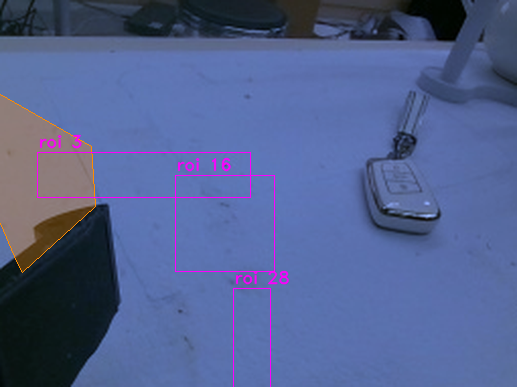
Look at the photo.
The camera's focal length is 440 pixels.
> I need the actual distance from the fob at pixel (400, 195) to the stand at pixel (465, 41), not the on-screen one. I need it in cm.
26
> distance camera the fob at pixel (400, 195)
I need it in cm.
26
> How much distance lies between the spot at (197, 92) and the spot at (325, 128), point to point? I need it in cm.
11
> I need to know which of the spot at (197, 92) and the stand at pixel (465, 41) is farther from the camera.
stand at pixel (465, 41)
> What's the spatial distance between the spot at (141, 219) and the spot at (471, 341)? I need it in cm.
17
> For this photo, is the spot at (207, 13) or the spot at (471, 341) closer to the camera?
spot at (471, 341)
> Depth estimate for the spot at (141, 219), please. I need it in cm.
23
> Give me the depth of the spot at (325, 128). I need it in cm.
35
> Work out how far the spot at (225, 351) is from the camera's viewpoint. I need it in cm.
18
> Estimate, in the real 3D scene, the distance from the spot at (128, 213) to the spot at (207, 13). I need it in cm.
103
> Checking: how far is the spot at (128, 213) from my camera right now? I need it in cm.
23
